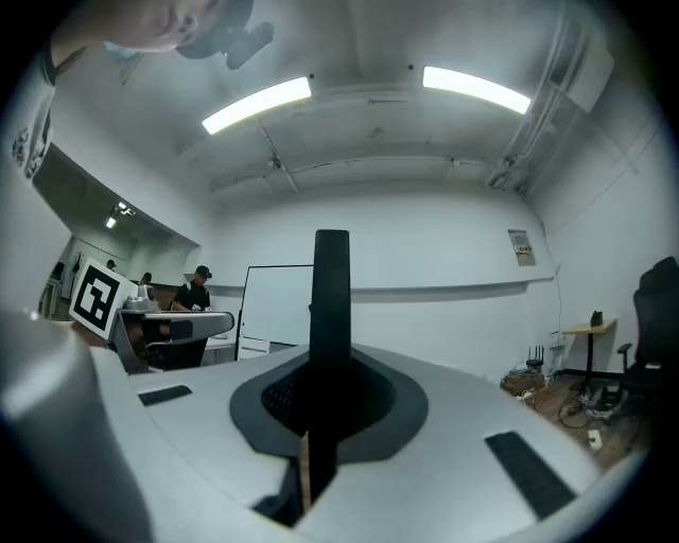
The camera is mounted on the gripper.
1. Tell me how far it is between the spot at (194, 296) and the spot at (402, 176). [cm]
320.1
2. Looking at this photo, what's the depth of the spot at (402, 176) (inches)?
76.7
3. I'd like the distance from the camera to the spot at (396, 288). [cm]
162.8
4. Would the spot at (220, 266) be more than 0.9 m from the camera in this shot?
Yes.
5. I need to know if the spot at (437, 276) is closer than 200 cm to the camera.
Yes.
